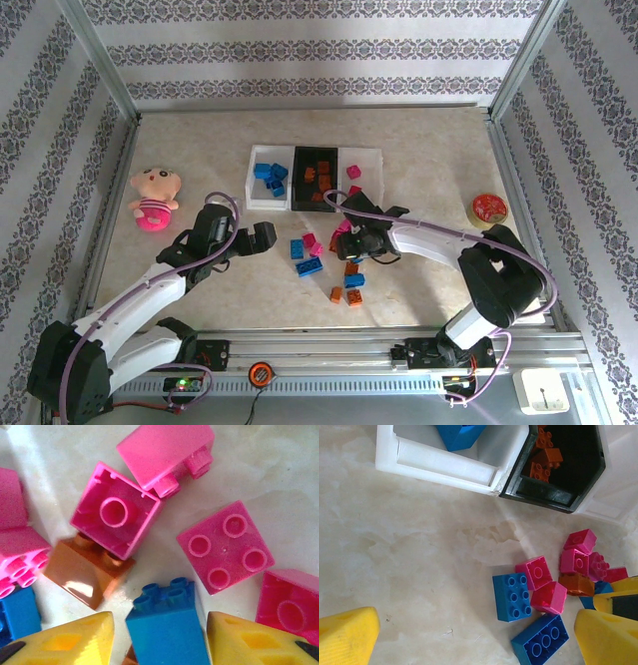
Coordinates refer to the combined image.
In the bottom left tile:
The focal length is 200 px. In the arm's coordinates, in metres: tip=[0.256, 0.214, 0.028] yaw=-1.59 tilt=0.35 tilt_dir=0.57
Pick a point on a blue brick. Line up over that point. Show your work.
Blue brick: pixel (167, 625)
Going straight down, the gripper lands at: (160, 621)
Offset right in the image ≈ 0.005 m
Offset up in the image ≈ 0.005 m (measured parallel to the ground, though from here the point appears below the landing spot)
Image right, in the arm's axes = (cos(yaw), sin(yaw)) = (cos(-1.59), sin(-1.59)) = (-0.019, -1.000)
Image up, in the arm's axes = (-sin(yaw), cos(yaw)) = (1.000, -0.019)
Move = offset right × image right + offset up × image up = 0.005 × (-0.019, -1.000) + 0.005 × (1.000, -0.019) = (0.005, -0.005) m
Goal = tip + move = (0.256, 0.214) + (0.005, -0.005) = (0.261, 0.209) m
Length of the move = √(0.005² + (-0.005)²) = 0.007 m
Already lined up (within 0.02 m)? 0.007 < 0.02, so yes
